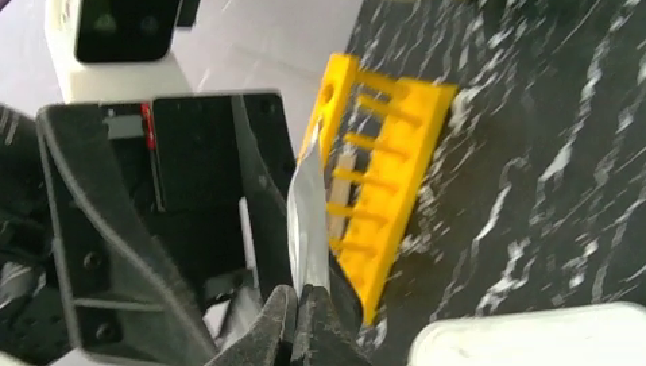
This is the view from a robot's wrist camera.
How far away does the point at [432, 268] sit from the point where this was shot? Maybe 50.1 centimeters.
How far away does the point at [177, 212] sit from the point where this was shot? Maybe 25.7 centimeters.
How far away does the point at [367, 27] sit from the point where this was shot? Maybe 69.6 centimeters.
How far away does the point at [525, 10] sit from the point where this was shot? Maybe 47.5 centimeters.
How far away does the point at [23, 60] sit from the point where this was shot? Maybe 66.0 centimeters.
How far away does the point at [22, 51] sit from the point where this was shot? Maybe 65.7 centimeters.
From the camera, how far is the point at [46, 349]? It's about 34.1 centimeters away.
